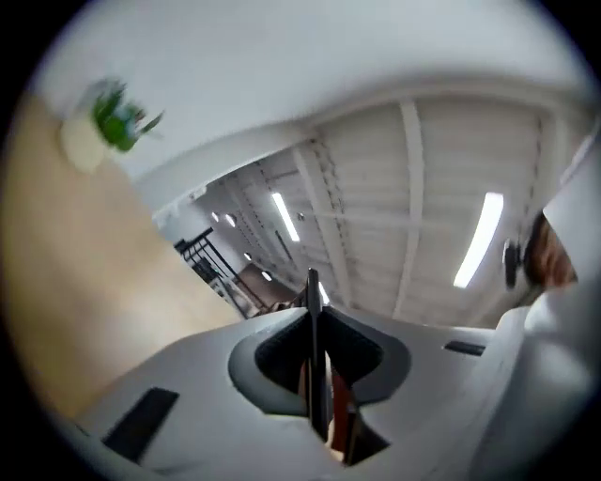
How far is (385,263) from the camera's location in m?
2.849

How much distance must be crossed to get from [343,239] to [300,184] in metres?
1.541

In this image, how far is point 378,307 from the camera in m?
4.126

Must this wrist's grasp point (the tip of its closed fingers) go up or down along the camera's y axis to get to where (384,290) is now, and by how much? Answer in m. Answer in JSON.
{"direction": "down", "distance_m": 1.441}

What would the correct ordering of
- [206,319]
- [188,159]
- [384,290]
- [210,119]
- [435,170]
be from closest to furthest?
[206,319], [210,119], [188,159], [435,170], [384,290]

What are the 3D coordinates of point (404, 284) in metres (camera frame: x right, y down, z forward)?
(1.896, 0.995, 2.504)

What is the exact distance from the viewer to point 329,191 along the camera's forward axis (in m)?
2.581

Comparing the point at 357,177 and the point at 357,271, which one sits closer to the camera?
the point at 357,177

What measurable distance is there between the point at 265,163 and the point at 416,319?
19.812 feet

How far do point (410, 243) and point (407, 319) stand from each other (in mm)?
3337

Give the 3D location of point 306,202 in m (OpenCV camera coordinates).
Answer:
(-0.110, -0.765, 3.180)

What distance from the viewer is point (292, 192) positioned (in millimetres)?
3226

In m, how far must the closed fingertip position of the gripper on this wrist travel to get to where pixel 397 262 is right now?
3.111

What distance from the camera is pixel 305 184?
2338 mm

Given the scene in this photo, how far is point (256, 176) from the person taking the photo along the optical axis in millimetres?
3558

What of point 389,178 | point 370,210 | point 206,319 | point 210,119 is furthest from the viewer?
point 370,210

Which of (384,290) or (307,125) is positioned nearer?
(307,125)

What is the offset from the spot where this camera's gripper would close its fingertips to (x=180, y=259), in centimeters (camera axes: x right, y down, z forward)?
(-64.6, 6.4, 43.0)

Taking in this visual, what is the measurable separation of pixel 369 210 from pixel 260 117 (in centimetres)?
207.6

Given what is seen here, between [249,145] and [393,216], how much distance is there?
7.361 feet

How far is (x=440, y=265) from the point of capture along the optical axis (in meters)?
1.995

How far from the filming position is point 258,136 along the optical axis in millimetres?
1253

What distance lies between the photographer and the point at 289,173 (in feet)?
9.476

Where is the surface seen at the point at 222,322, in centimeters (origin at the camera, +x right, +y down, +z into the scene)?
(-34.7, 33.9, 44.4)

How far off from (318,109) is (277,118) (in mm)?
497

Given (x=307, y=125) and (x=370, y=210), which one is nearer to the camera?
(x=307, y=125)

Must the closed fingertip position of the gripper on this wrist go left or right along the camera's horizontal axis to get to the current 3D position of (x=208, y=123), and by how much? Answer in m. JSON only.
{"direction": "left", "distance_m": 0.594}
